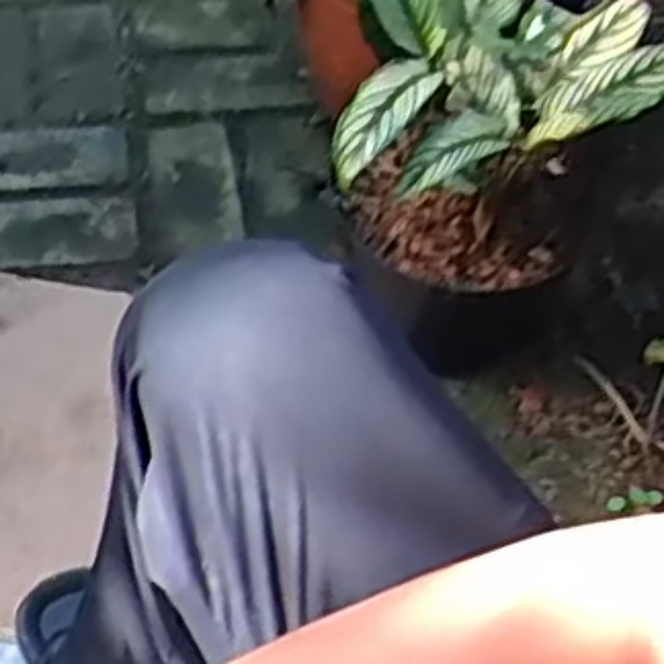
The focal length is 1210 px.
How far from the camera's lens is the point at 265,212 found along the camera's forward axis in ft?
3.882

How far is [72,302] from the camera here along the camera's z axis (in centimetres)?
109.5

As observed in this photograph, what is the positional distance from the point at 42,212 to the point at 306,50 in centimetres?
34.1

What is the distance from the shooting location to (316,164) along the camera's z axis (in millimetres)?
1215

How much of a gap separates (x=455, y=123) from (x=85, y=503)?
41.3cm

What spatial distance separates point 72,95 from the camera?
1.268 m

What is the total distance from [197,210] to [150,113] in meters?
0.142

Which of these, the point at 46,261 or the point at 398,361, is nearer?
the point at 398,361

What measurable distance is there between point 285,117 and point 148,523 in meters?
0.871

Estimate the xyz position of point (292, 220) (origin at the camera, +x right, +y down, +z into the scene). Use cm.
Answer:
(-4.0, -10.7, 117.1)

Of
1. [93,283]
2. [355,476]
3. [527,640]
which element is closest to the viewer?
[527,640]

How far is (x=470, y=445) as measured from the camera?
1.577ft

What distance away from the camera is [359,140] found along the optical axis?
878mm

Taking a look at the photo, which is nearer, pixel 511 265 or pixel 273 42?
pixel 511 265

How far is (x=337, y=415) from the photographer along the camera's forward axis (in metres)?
0.446

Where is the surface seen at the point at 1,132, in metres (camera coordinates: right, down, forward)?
(-0.342, -0.207, 1.227)

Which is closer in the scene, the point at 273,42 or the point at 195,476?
the point at 195,476

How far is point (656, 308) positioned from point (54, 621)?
0.628 metres

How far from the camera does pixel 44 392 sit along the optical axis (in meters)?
1.031

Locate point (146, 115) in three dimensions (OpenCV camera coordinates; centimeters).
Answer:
(-19.6, -22.8, 126.8)

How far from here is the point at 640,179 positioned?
1.274 metres

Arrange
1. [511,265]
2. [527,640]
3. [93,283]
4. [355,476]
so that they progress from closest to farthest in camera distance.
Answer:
[527,640], [355,476], [511,265], [93,283]

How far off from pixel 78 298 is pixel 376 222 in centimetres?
29.1
